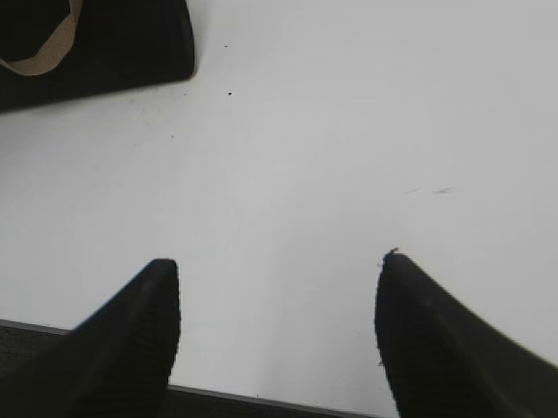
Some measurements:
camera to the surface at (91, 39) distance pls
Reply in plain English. The surface at (91, 39) lies at roughly 41.5 centimetres from the camera.
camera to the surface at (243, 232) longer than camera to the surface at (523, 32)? no
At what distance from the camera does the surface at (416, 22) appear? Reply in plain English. The distance from the camera to the surface at (416, 22) is 50.7 centimetres.
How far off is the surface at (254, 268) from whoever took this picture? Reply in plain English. Seen from the camera, the surface at (254, 268) lies at a depth of 36.5 centimetres.
